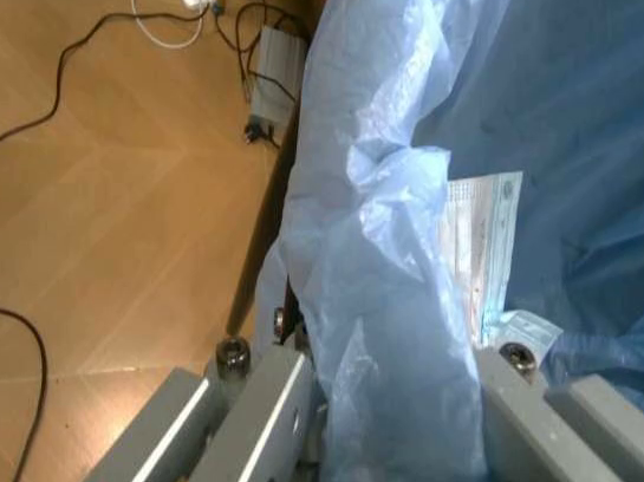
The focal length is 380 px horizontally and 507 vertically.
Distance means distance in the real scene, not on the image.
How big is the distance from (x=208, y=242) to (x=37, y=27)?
0.588 m

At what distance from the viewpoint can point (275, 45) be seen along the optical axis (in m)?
1.084

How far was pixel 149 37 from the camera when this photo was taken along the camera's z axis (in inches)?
39.92

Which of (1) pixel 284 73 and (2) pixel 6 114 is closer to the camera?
(2) pixel 6 114

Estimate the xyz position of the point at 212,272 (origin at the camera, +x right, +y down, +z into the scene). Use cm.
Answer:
(-24.7, 5.3, 86.1)

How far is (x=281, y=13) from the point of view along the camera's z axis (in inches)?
47.05

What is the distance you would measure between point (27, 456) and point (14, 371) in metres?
0.118

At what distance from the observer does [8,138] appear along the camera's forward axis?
0.814 m

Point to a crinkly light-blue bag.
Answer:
[391,347]

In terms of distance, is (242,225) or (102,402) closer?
(102,402)

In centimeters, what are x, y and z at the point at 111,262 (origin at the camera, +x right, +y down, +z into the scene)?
(-44.2, 3.4, 79.8)

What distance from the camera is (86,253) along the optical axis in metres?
0.788

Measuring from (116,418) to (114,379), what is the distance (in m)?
0.055

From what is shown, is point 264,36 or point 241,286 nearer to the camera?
point 241,286

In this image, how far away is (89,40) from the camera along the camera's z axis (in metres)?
0.954

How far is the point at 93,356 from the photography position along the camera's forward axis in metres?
0.731

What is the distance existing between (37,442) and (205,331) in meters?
0.317

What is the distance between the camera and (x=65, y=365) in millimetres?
711
